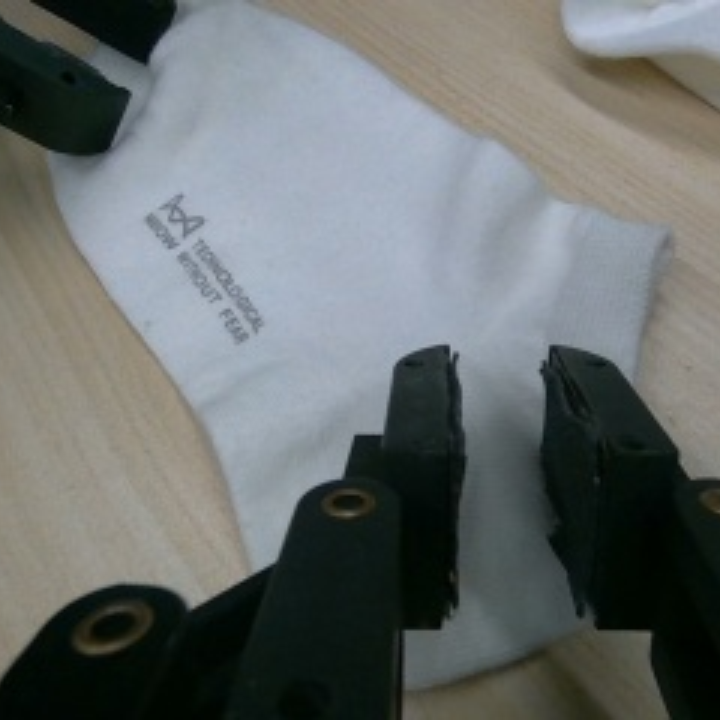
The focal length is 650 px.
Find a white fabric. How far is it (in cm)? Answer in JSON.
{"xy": [313, 235], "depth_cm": 14.1}
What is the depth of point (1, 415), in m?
0.132
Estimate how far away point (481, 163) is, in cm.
13.8
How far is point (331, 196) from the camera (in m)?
0.145
